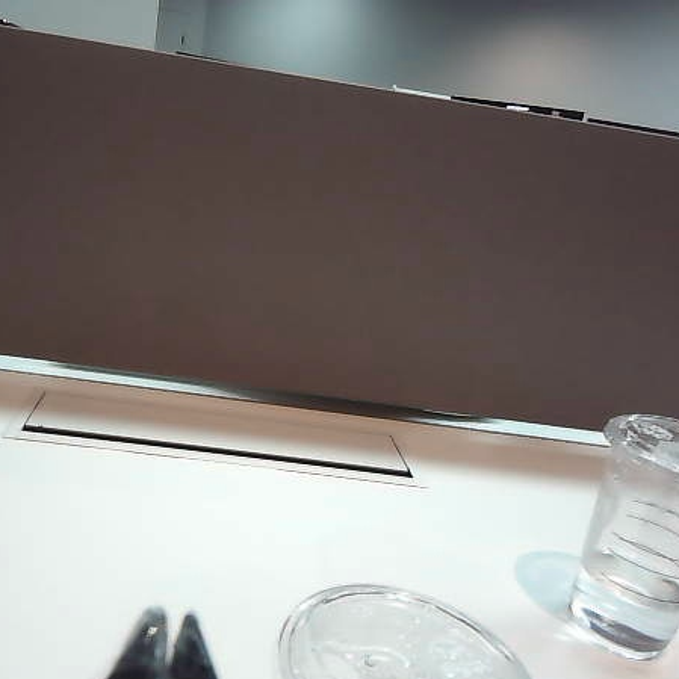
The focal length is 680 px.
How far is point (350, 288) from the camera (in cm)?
72.8
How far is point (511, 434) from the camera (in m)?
0.819
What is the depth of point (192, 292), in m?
0.727
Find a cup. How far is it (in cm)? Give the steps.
Pixel: (644, 566)
Edge pixels: (626, 655), (673, 420)
Apparent span = √((673 − 626)² + (655 − 420)²) = 240 px
True span ≈ 16.6 cm
Depth = focal length × true span / apparent span = 680 × 16.6 / 240 = 47.0 cm
